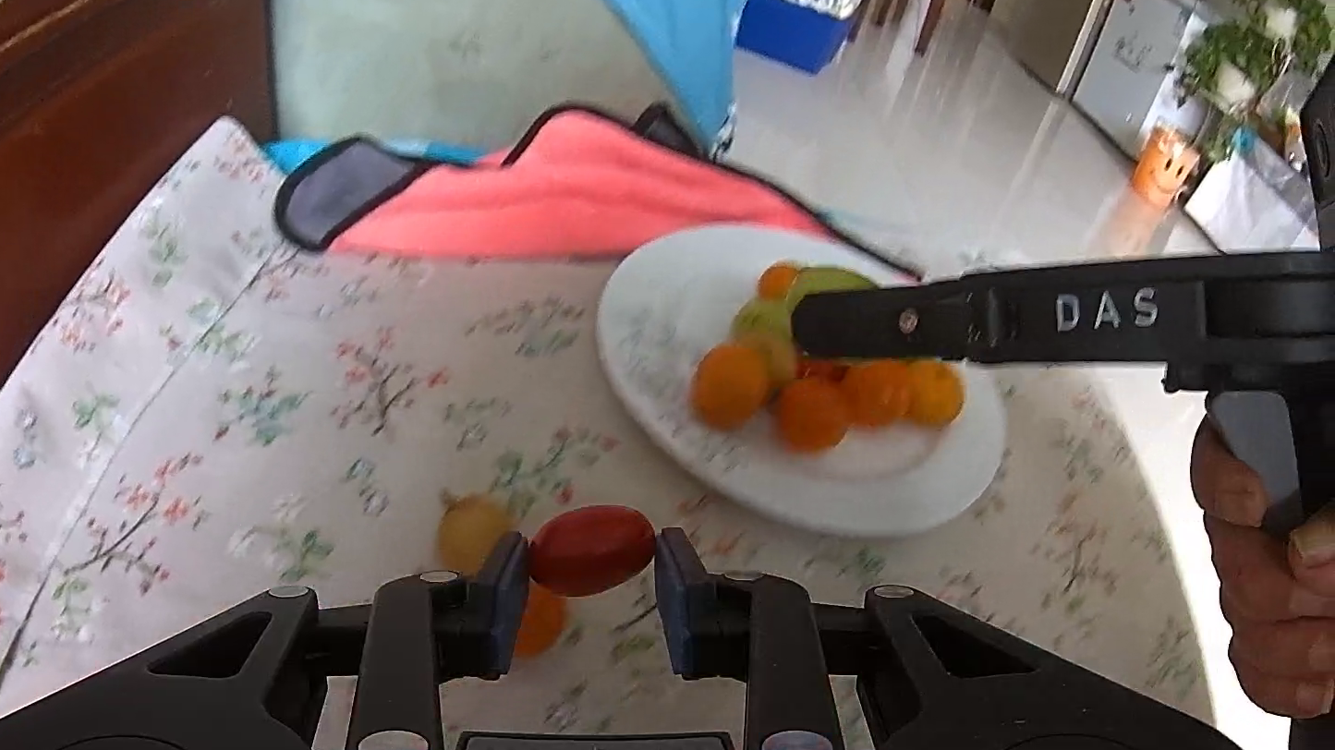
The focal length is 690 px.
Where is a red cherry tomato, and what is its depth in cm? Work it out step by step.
Position in the image: (583, 552)
Edges: (592, 506), (592, 594)
Size in pixels = 594 - 506 = 88 px
True size ~ 1.8 cm
Depth = focal length * true size / size in pixels = 690 * 1.8 / 88 = 14.1 cm
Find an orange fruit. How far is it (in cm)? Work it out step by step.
Position in the image: (726, 394)
Edges: (710, 426), (750, 347)
Size in pixels = sqrt((750 - 710)**2 + (426 - 347)**2) = 89 px
True size ~ 3.5 cm
Depth = focal length * true size / size in pixels = 690 * 3.5 / 89 = 27.1 cm
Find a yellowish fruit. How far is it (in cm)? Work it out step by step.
Position in the image: (475, 524)
Edges: (439, 556), (492, 498)
Size in pixels = sqrt((492 - 439)**2 + (556 - 498)**2) = 79 px
True size ~ 2.6 cm
Depth = focal length * true size / size in pixels = 690 * 2.6 / 79 = 22.7 cm
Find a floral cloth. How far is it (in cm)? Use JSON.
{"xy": [234, 411], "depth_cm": 25.6}
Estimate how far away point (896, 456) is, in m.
0.286
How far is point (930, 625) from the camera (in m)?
0.085
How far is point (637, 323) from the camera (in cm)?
31.3
